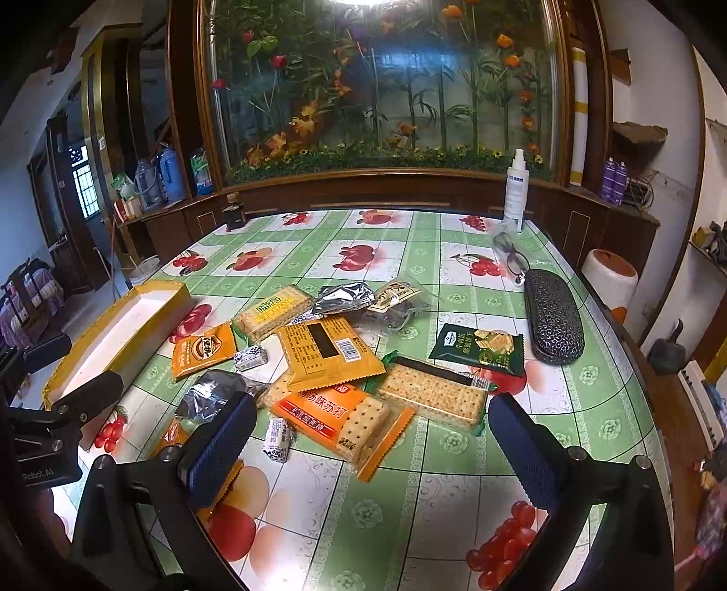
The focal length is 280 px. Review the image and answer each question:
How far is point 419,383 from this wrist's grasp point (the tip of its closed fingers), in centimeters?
11.0

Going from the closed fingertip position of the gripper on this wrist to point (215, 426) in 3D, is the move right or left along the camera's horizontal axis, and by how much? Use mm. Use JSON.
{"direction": "left", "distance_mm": 52}

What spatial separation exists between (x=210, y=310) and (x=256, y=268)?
121 mm

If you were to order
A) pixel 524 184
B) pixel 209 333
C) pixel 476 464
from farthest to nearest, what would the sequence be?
pixel 524 184 → pixel 209 333 → pixel 476 464

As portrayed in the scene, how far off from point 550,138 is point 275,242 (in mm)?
1314

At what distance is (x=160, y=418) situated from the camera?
0.221 metres

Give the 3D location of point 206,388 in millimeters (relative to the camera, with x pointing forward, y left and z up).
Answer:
(224, 155, -70)

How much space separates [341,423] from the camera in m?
0.202

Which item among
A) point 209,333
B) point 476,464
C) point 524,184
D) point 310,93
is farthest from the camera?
point 310,93

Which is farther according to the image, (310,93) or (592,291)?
(310,93)

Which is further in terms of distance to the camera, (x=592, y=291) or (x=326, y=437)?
(x=592, y=291)

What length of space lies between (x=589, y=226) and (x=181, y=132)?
2.245 meters

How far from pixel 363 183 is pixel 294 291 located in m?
1.019

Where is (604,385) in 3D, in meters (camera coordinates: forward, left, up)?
(0.198, -0.231, -0.072)

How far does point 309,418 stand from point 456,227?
0.466 meters

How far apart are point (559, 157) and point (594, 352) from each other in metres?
1.245

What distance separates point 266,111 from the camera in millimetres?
1073

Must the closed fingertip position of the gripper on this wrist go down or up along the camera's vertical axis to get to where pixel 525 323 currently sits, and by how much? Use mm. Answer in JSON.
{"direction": "up", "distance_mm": 24}

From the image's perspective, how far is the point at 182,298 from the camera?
1.140 ft

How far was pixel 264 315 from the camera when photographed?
0.315 m

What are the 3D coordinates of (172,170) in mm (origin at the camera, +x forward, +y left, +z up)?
(1210, 1203, 866)

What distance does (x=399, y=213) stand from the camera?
0.599m

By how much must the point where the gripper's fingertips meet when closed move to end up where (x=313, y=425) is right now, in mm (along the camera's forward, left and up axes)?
(71, 45, -50)

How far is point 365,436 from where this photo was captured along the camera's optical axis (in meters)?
0.194

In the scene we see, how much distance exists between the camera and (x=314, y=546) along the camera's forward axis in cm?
14.0

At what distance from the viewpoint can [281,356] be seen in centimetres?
28.8

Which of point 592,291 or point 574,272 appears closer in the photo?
point 592,291
